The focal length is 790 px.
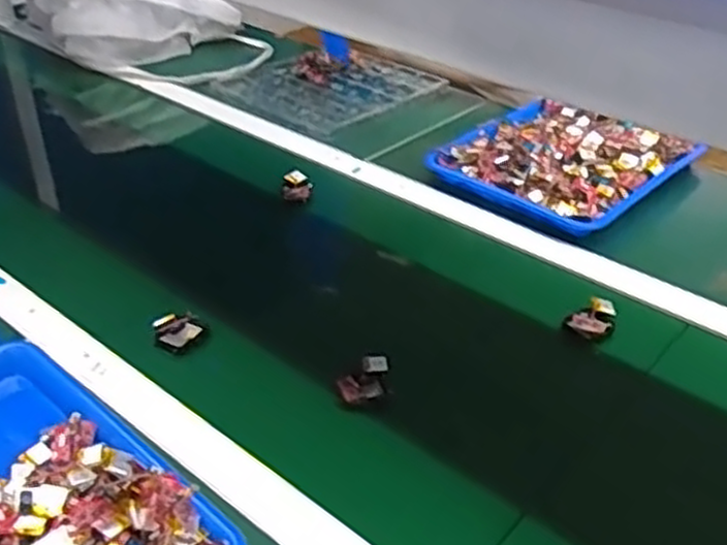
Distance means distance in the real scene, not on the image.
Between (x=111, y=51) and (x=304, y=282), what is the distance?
2.488 ft

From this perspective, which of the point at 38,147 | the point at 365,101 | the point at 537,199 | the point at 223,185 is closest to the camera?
the point at 537,199

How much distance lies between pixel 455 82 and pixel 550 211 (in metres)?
0.411

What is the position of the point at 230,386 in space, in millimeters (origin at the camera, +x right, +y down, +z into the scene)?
(-117, 101, 699)

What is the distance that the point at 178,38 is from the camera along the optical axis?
1292mm

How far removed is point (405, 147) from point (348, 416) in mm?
487

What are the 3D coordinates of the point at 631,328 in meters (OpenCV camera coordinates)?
(0.254, 0.053, 0.745)

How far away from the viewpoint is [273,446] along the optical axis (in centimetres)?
66.7

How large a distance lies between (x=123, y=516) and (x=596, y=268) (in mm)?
511

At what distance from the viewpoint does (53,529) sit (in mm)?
519

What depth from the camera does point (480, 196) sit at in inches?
36.36

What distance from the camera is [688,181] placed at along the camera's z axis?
97.9 centimetres

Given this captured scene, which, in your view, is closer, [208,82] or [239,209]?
[208,82]

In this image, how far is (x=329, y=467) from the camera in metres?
0.644

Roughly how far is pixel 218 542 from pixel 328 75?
836mm

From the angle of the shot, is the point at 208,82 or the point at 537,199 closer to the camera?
the point at 537,199

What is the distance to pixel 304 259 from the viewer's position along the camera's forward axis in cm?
183.1

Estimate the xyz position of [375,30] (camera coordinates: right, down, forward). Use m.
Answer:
(0.005, -0.108, 0.352)

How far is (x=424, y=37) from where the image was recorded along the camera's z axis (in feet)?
1.114

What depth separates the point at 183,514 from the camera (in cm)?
53.4

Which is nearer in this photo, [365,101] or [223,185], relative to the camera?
[365,101]

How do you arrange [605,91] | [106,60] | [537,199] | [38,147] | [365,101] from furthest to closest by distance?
[38,147] → [106,60] → [365,101] → [537,199] → [605,91]

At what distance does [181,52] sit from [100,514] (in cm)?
95.1
